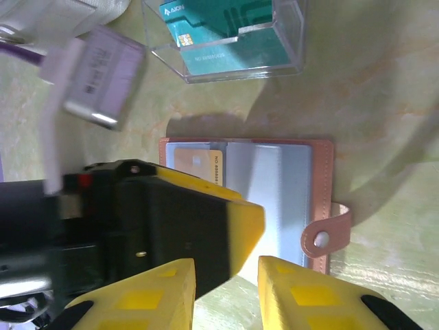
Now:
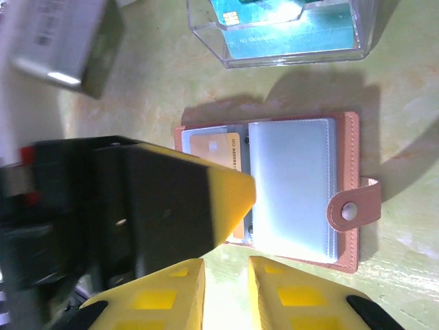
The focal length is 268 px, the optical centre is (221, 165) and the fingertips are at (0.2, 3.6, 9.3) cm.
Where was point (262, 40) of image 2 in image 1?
[213, 58]
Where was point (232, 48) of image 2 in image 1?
[190, 65]
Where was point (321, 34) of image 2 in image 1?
[259, 52]
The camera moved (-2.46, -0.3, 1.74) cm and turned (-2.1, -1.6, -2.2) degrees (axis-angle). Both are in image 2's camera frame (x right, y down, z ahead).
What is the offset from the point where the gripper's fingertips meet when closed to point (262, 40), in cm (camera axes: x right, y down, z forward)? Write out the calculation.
Match in image 1: (213, 58)
Lens distortion: small
Corrected for the turn = (213, 58) rotated by (2.1, 1.6, 2.2) degrees = (225, 46)
Shift in x = 225 - 262 = -37 px
Pixels from centre = 225 - 221 = 4 px
Depth = (focal length * move right - pixels from centre * move ahead) / shift = (268 * (-2.46) - 4 * 1.74) / (-37) = (-659.28 - 6.96) / (-37) = -666.24 / (-37) = 18.0 cm
Right of the camera = (x - centre x) * depth / focal length = (262 - 221) * 18.0 / 268 = 2.8 cm
Down from the camera = (y - centre y) * depth / focal length = (40 - 165) * 18.0 / 268 = -8.4 cm
From the fingertips = (right, down, depth) - fingertips = (2.8, -8.4, 18.0) - (0.2, 3.6, 9.3) = (2.6, -12.0, 8.7) cm
Between the fingers? no
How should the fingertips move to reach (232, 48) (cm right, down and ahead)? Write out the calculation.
Match in image 1: (190, 65)
Lens distortion: small
Corrected for the turn = (190, 65) rotated by (2.1, 1.6, 2.2) degrees = (201, 53)
Shift in x = 201 - 232 = -31 px
Pixels from centre = 201 - 221 = -20 px
Depth = (focal length * move right - pixels from centre * move ahead) / shift = (268 * (-2.46) - (-20) * 1.74) / (-31) = (-659.28 - (-34.8)) / (-31) = -624.48 / (-31) = 20.1 cm
Right of the camera = (x - centre x) * depth / focal length = (232 - 221) * 20.1 / 268 = 0.8 cm
Down from the camera = (y - centre y) * depth / focal length = (48 - 165) * 20.1 / 268 = -8.8 cm
From the fingertips = (right, down, depth) - fingertips = (0.8, -8.8, 20.1) - (0.2, 3.6, 9.3) = (0.6, -12.4, 10.8) cm
Between the fingers? no
